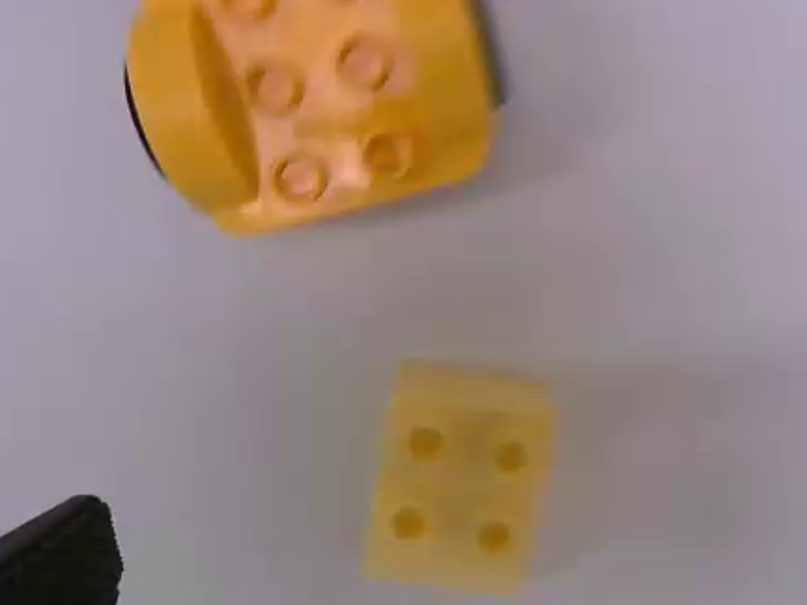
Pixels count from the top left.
After mirroring the image left-to-right, would the chassis @ column 290, row 53 sit to the left or right of the block @ column 456, row 478?
=> Right
After a horizontal flip of the picture, which one should I tell a viewer is the leftmost, the chassis @ column 290, row 53 or the block @ column 456, row 478?
=> The block
